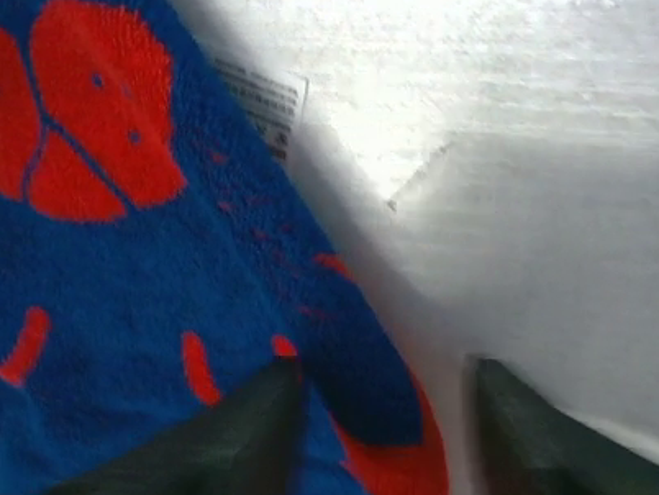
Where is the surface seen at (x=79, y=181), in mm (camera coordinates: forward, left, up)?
(172, 64, 17)

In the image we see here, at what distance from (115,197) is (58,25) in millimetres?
41

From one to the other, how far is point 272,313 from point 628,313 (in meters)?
0.08

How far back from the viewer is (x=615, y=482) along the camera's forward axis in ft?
0.23

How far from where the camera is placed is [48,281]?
19.2 cm

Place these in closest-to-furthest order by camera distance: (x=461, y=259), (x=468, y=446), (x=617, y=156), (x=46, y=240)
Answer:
1. (x=617, y=156)
2. (x=461, y=259)
3. (x=468, y=446)
4. (x=46, y=240)

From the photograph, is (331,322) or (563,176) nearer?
(563,176)

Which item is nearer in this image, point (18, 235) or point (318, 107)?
point (318, 107)

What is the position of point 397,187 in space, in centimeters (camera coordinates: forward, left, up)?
(14.0, -1.5, 1.3)

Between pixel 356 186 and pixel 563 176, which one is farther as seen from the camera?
pixel 356 186

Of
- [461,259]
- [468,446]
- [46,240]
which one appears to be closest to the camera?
[461,259]

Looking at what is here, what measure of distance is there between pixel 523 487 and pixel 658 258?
53 mm

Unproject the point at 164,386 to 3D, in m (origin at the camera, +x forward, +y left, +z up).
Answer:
(0.187, 0.047, -0.040)

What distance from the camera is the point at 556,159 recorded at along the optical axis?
12.2 cm

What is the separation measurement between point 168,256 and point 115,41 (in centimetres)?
5.2

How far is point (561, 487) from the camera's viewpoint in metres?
0.08

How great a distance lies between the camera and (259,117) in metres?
0.15

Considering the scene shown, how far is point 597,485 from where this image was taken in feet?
0.23

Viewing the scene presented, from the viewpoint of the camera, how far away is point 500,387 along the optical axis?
0.411 ft

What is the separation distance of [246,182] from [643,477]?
10.3 cm

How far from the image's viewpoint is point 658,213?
4.60 inches

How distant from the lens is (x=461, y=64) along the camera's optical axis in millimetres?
124
